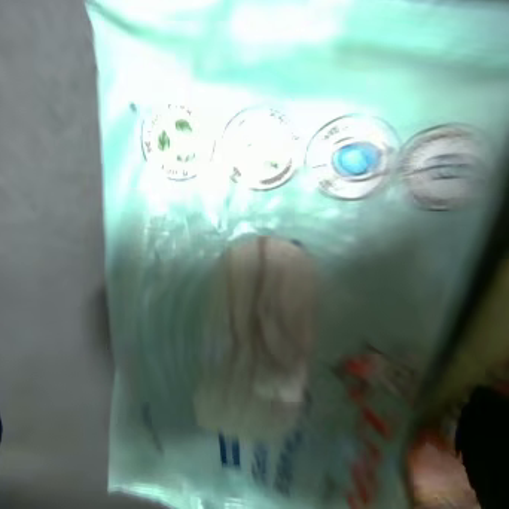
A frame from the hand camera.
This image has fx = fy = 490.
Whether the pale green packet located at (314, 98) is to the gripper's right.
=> yes
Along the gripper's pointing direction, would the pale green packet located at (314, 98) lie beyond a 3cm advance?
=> no
